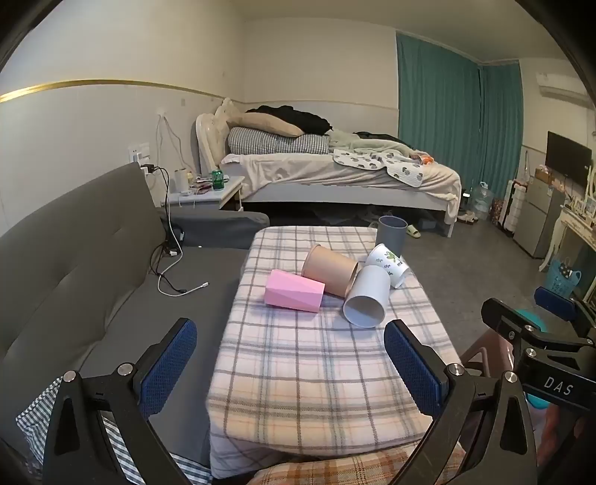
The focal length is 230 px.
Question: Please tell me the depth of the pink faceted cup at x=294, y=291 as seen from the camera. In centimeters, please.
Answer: ~38.0 centimeters

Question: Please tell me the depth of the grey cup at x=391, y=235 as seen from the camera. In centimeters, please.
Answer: ~47.8 centimeters

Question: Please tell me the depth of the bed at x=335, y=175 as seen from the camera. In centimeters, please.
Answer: ~156.1 centimeters

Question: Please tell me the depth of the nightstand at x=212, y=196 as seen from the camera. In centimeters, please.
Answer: ~115.6 centimeters

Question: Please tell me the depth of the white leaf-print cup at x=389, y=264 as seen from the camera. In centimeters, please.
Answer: ~43.4 centimeters

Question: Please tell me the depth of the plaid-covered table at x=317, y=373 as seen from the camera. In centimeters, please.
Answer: ~29.5 centimeters

